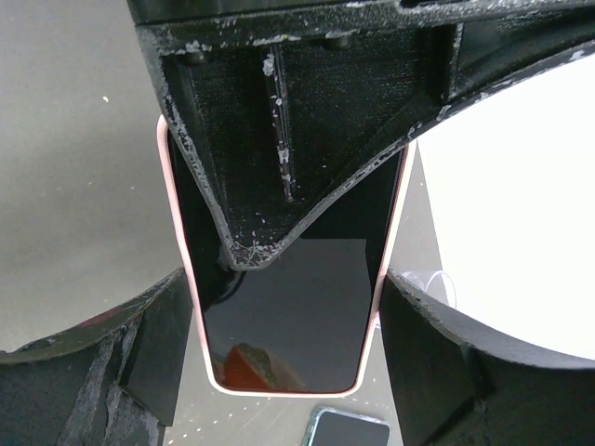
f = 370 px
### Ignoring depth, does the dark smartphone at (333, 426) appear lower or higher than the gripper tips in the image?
lower

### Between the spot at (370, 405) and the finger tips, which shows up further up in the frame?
the finger tips

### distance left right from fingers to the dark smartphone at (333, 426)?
4.3 centimeters to the right

